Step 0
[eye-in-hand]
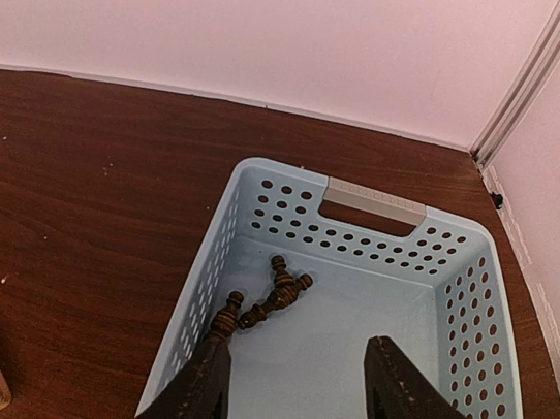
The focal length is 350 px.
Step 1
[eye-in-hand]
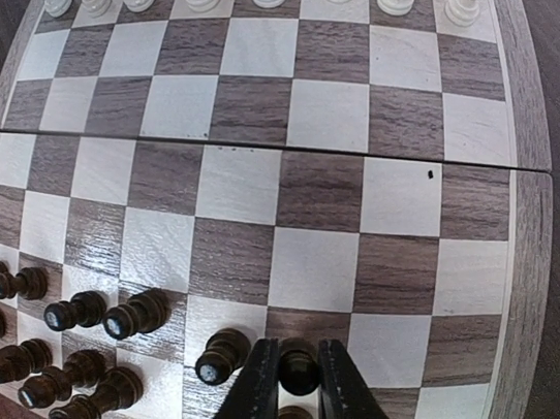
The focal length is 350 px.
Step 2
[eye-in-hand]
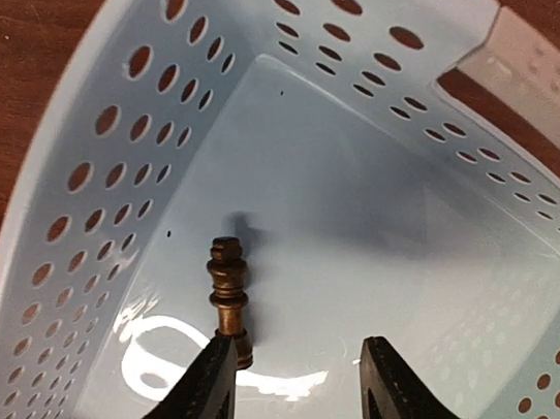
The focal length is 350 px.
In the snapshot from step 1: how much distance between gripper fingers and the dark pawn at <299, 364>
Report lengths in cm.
0.8cm
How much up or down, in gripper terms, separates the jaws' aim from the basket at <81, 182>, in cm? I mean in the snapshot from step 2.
5.5cm up
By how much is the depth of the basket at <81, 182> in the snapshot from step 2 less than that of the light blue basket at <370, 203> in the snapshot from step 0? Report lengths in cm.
17.6cm
